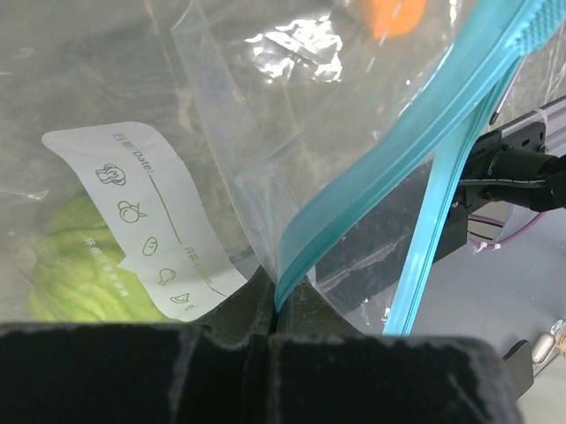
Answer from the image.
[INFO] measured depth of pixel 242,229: 31.2 cm
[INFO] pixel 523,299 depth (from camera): 60.6 cm
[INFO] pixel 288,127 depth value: 30.5 cm
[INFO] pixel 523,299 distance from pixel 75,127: 67.0 cm
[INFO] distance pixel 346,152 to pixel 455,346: 31.8 cm
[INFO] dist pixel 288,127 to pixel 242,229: 9.0 cm
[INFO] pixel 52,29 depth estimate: 21.6 cm
